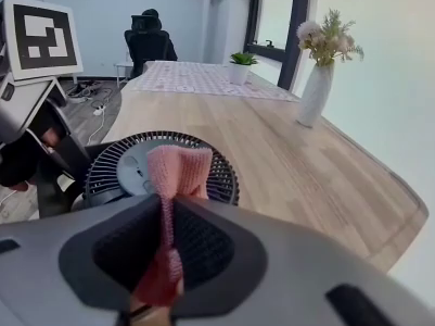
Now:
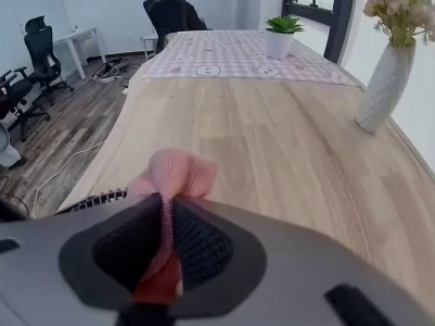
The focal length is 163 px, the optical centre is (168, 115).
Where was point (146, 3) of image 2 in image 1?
[128, 33]
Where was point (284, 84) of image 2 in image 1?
[243, 99]
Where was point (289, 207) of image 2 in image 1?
[253, 159]
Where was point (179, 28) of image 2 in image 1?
[157, 58]
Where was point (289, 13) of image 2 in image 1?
[249, 52]
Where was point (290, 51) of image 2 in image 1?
[247, 80]
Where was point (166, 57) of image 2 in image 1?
[149, 77]
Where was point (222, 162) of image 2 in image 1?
[204, 137]
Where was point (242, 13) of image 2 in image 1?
[209, 51]
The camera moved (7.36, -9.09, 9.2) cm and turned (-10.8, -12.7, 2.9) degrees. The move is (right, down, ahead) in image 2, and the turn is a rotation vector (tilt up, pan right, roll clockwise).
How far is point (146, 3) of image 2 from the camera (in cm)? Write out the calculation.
Same point in image 1: (128, 33)
Lens distortion: too large to triangulate
Estimated depth ≈ 153.6 cm
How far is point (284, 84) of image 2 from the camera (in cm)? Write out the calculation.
Same point in image 1: (243, 99)
Lens distortion: too large to triangulate
Estimated depth ≈ 38.4 cm
